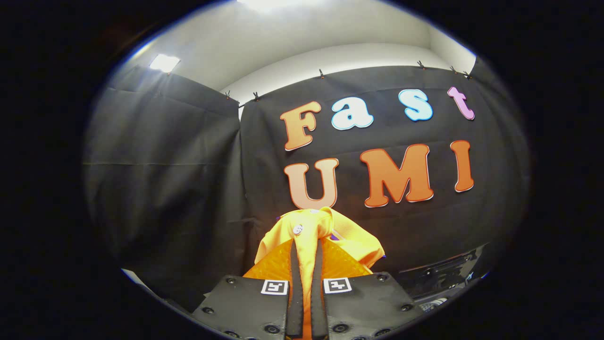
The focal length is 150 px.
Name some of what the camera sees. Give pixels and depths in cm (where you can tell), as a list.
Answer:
- white ceiling (302, 42)
- black cloth wall (160, 188)
- small round white button (297, 230): 13.2 cm
- bright lamp (164, 62)

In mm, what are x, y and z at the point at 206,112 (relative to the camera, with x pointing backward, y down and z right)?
(-836, -516, -702)

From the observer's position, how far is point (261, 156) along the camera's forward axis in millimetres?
1068

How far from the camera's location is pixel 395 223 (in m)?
0.673

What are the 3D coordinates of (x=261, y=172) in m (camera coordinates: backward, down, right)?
(-1.047, -0.035, -0.313)

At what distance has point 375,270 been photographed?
68.4 centimetres

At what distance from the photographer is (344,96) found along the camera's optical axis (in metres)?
0.890

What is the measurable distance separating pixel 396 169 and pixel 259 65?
2.864 m

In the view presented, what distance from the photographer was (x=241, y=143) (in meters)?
1.097

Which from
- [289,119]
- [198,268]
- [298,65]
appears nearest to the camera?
[198,268]

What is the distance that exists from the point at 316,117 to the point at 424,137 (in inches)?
27.24

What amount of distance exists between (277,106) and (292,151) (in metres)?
0.512

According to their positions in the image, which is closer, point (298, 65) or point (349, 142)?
point (349, 142)

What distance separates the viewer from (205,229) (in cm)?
68.3

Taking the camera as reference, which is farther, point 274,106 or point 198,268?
point 274,106

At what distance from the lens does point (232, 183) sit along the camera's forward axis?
3.034 feet

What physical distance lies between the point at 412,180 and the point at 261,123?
1.137 metres

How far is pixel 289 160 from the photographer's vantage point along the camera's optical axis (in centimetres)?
99.4
